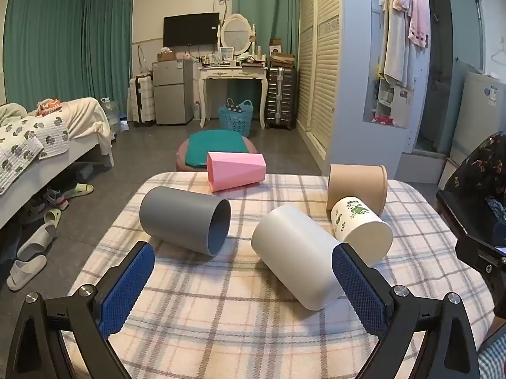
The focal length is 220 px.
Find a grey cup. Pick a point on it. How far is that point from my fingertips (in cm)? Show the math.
Where the fingertips would meet: pixel (241, 239), depth ~ 13.1 cm
Grey cup: pixel (189, 220), depth ~ 23.3 cm
Forward = object depth - fingertip depth = 23.3 - 13.1 = 10.2 cm
Right of the fingertips ~ -5.7 cm
Down from the fingertips ~ 0.7 cm
Straight-line distance = sqrt(forward**2 + right**2 + down**2) = sqrt(10.2**2 + (-5.7)**2 + 0.7**2) = 11.7 cm
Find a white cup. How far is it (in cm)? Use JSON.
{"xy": [357, 225], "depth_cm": 21.3}
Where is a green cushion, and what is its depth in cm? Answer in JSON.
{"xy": [203, 142], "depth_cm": 72.1}
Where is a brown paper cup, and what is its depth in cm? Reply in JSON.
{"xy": [367, 183], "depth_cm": 28.3}
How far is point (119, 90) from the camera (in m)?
2.772
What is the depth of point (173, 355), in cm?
14.7
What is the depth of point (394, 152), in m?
1.333
